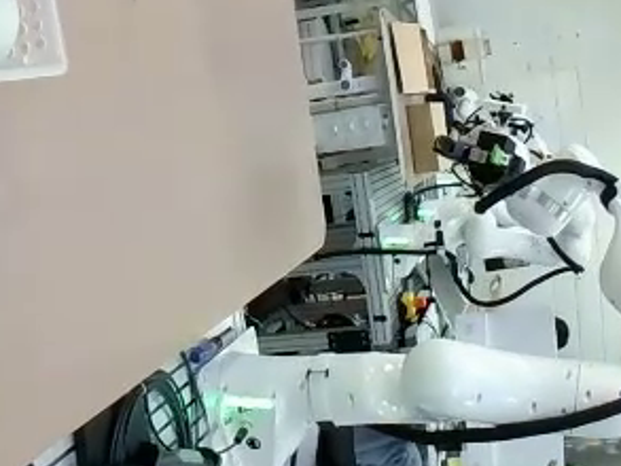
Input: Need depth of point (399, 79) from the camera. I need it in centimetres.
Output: 239.0 cm
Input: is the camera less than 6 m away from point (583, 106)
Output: Yes
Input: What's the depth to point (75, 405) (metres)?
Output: 0.542 m
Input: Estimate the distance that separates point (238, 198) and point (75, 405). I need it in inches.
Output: 15.7 in
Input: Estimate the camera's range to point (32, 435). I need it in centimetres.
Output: 48.9 cm
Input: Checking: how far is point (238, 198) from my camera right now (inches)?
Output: 35.2 in
